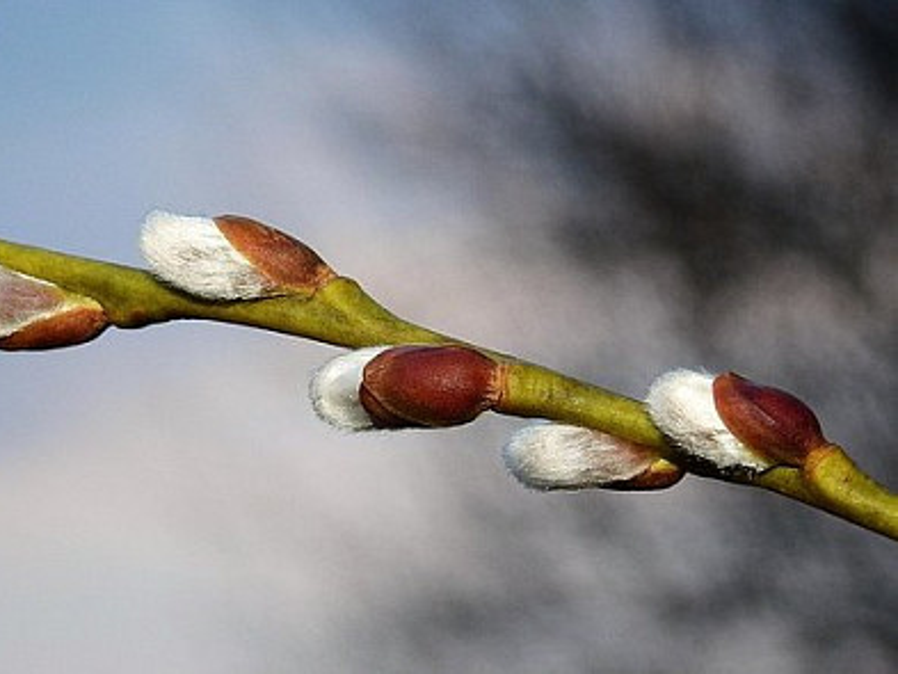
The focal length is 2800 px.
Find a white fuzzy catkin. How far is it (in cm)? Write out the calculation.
Position in the image: (572, 458)
Opposite edges: (503, 453), (654, 460)
Apparent size = sqrt((654 - 503)**2 + (460 - 453)**2) = 151 px
Physical size ~ 1.0 cm
Depth = focal length * physical size / apparent size = 2800 * 1.0 / 151 = 18.5 cm
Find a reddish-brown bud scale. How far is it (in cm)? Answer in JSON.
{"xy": [428, 387], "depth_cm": 19.1}
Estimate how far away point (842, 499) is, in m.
0.190
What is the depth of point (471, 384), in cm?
19.1
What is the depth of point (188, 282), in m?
0.200
